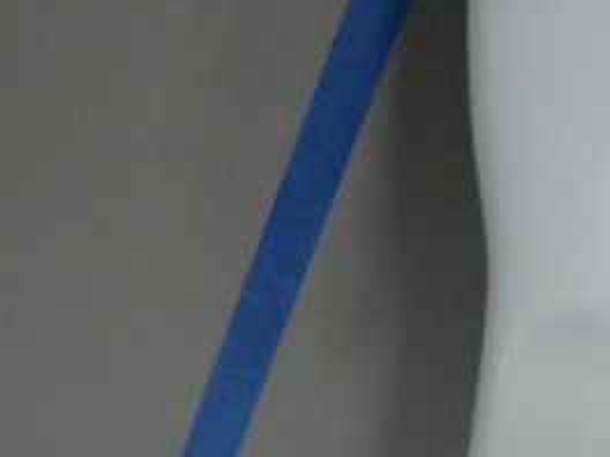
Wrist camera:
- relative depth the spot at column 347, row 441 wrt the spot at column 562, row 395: 2.1 in
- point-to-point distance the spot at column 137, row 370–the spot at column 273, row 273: 1.3 in
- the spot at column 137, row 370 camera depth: 8.2 in
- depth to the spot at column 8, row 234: 8.2 in
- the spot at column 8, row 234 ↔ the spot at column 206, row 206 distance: 1.5 in
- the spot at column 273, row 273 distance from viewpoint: 7.8 in
